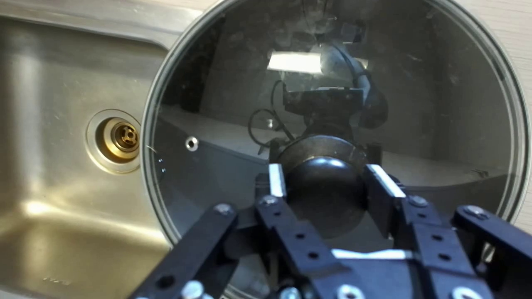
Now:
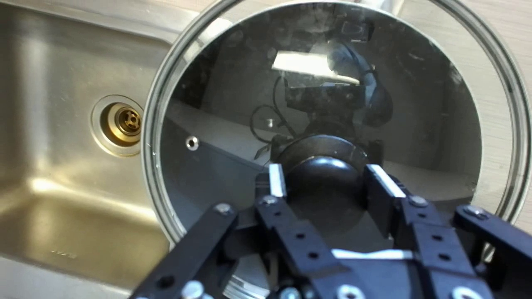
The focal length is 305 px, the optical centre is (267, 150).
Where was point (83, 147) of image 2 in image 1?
[78, 166]
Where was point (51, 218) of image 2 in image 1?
[45, 242]
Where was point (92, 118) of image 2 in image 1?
[87, 135]
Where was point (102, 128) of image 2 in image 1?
[98, 145]
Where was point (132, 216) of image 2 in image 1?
[132, 237]
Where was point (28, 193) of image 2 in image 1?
[21, 217]
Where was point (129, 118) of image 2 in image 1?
[126, 134]
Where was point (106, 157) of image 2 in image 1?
[103, 175]
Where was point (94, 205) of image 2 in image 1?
[91, 227]
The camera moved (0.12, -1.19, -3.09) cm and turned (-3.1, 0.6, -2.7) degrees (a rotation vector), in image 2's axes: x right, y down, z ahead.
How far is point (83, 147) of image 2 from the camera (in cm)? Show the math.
In image 1: (78, 166)
Lens distortion: small
With the camera's turn undone = (78, 166) rotated by (3.1, -0.6, 2.7) degrees = (74, 140)
Parallax in x = 74 - 83 = -9 px, too small to triangulate
Depth ≈ 60.1 cm
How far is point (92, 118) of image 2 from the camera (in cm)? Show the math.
In image 1: (87, 135)
Lens distortion: small
With the camera's turn undone = (87, 135) rotated by (3.1, -0.6, 2.7) degrees = (83, 110)
Parallax in x = 83 - 92 = -9 px, too small to triangulate
Depth ≈ 57.9 cm
